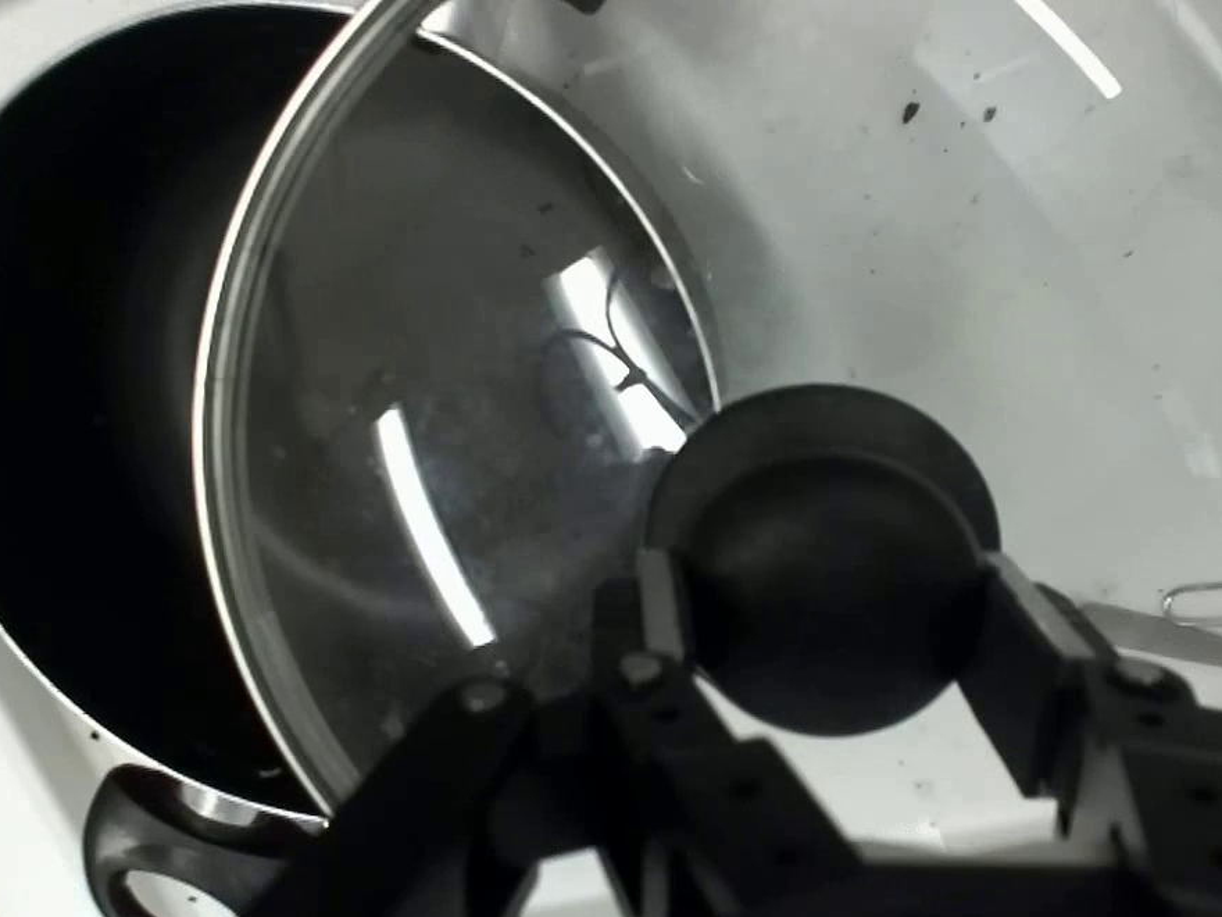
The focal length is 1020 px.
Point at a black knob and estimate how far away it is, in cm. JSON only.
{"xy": [831, 555], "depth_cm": 15.8}
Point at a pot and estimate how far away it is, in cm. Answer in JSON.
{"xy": [75, 418], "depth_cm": 37.7}
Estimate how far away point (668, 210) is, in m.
0.37
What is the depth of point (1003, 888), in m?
0.09
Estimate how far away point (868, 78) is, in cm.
34.2
